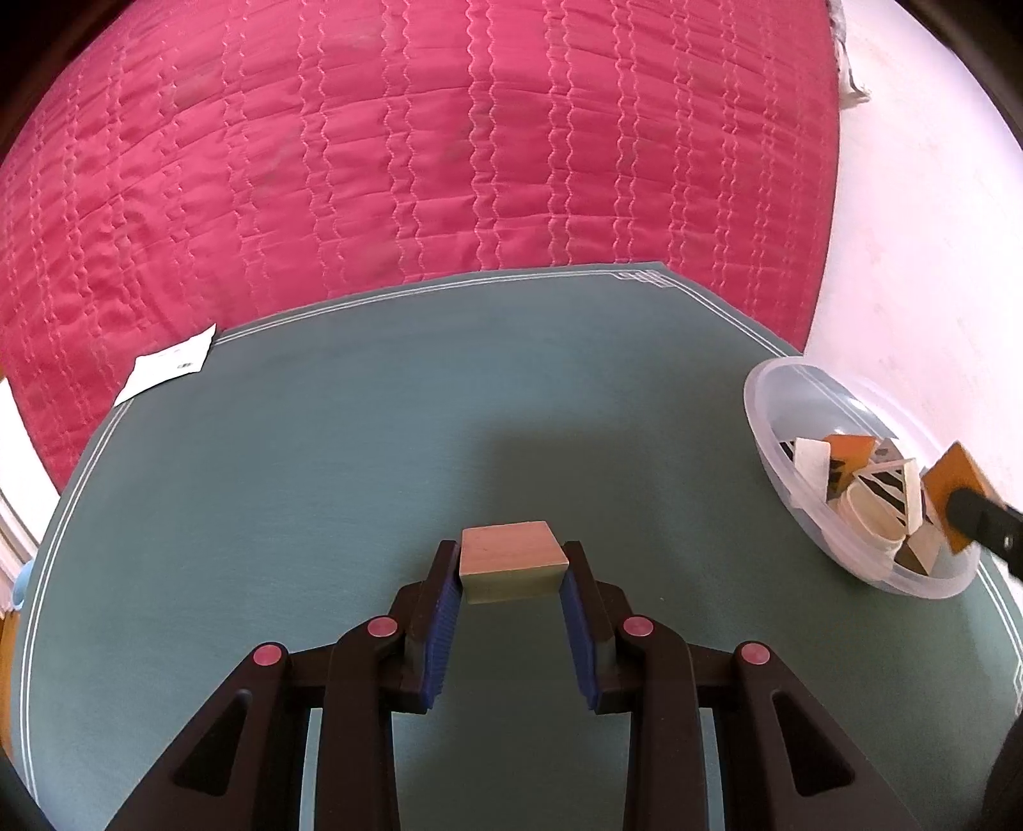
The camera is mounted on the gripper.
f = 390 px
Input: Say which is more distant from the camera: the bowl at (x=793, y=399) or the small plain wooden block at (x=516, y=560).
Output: the bowl
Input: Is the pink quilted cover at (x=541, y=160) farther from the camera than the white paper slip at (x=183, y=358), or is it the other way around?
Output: the pink quilted cover
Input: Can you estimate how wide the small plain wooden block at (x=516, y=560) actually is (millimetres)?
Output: 31 millimetres
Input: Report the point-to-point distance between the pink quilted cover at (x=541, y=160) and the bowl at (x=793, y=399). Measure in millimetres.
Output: 404 millimetres
